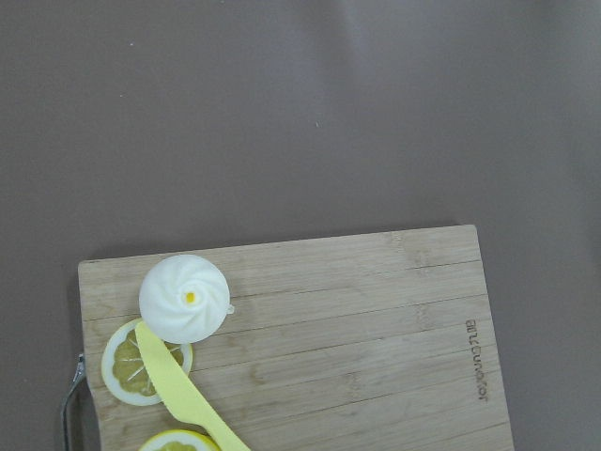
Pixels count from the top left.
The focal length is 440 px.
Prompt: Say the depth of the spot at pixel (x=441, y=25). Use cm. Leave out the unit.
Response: 44.2

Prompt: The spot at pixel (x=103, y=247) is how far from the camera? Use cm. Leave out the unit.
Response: 31.7

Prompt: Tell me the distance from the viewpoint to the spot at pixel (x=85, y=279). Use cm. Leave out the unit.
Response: 29.8

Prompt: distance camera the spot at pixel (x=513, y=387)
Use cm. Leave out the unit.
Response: 40.0

